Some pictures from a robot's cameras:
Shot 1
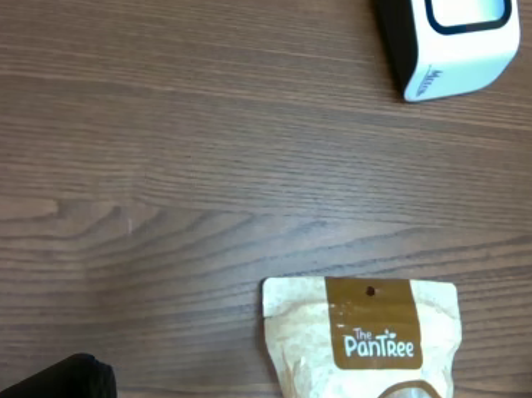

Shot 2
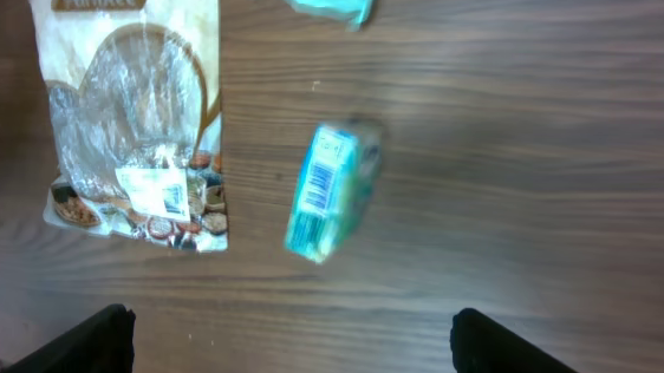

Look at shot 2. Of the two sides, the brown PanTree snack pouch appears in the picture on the left.
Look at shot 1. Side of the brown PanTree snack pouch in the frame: right.
